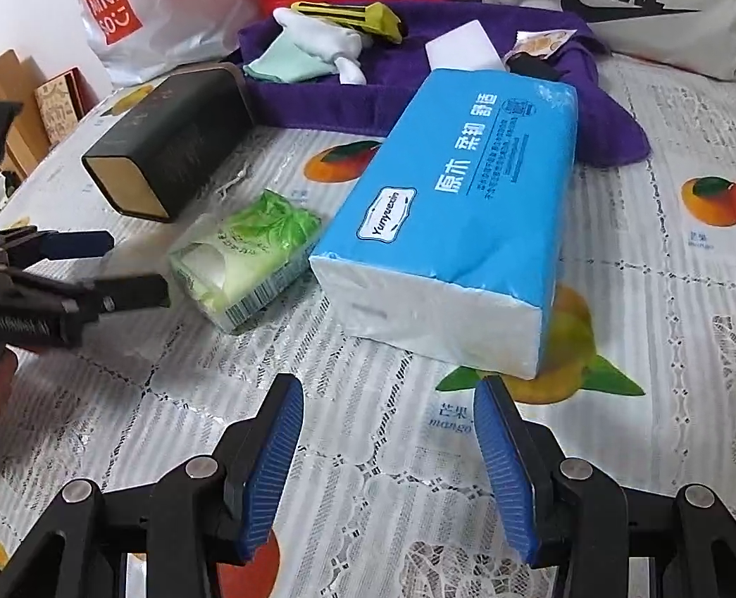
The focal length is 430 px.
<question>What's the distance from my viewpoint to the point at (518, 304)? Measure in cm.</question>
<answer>13.3</answer>
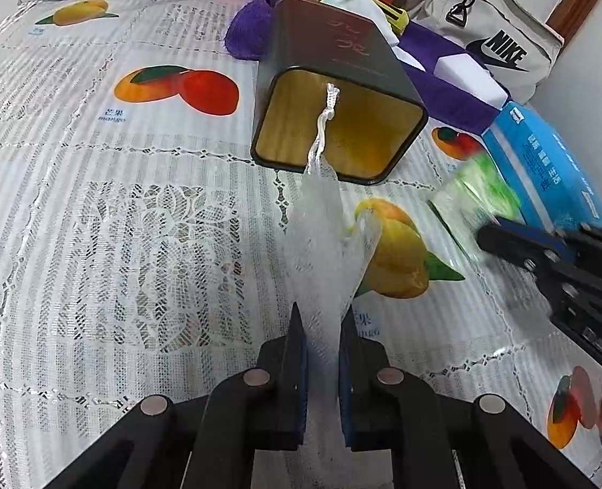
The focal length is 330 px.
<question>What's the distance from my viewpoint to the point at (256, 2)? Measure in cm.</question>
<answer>21.1</answer>
